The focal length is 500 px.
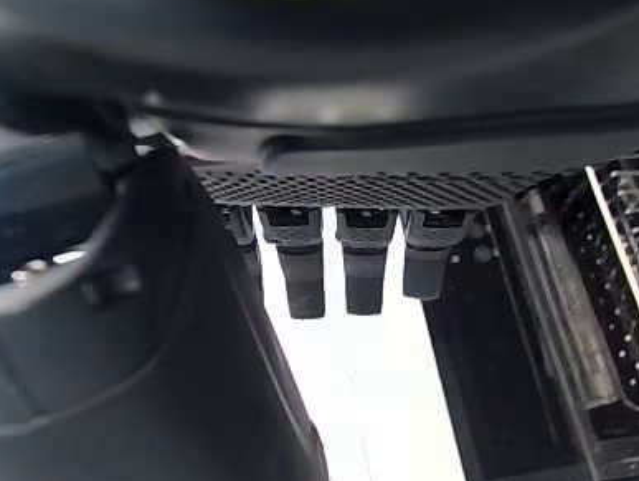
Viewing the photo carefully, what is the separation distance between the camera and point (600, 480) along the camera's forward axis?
0.363m

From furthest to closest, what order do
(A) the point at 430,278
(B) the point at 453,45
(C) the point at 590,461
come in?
1. (C) the point at 590,461
2. (A) the point at 430,278
3. (B) the point at 453,45

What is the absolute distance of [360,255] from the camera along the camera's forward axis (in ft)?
0.566

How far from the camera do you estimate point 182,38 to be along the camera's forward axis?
0.048m

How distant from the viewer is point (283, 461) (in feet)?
0.225

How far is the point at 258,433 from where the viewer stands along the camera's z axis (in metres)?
0.065

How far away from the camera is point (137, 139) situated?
0.190 feet

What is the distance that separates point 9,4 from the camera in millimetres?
46

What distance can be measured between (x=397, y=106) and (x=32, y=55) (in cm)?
3.6

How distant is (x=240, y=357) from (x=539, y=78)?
0.047 meters

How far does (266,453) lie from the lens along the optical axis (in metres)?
0.066

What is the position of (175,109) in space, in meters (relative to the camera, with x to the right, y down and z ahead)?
(-0.015, -0.014, 0.054)

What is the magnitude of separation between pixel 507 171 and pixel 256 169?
0.117 feet

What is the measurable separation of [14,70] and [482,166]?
54 mm

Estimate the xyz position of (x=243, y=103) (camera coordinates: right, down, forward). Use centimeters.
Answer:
(-0.8, -1.4, 5.4)

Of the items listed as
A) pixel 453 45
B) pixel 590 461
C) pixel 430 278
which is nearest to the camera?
pixel 453 45

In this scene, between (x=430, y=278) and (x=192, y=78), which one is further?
(x=430, y=278)

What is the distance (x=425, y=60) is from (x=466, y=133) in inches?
0.48

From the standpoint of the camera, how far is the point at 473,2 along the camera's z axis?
0.150ft

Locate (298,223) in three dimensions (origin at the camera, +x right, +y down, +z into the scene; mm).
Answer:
(-6, -5, 148)

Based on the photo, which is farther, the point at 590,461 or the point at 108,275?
the point at 590,461

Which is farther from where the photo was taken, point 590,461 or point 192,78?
point 590,461

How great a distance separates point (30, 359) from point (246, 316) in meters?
0.024
